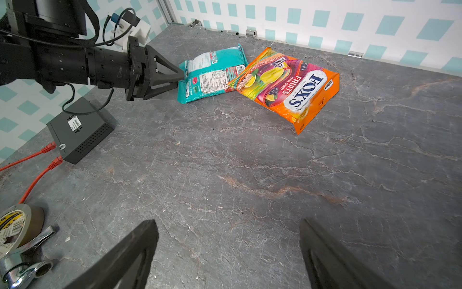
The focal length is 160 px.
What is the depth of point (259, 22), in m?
0.443
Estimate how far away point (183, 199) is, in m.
0.254
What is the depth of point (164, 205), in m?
0.256
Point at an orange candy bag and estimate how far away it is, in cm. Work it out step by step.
Pixel: (291, 85)
Opposite edges: (254, 59), (322, 106)
Apparent size = sqrt((322 - 254)**2 + (106 - 59)**2) = 83 px
Physical size ~ 16.8 cm
Distance = focal length * physical size / apparent size = 160 * 16.8 / 83 = 32.4 cm
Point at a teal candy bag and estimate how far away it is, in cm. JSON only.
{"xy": [215, 67], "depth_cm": 36.4}
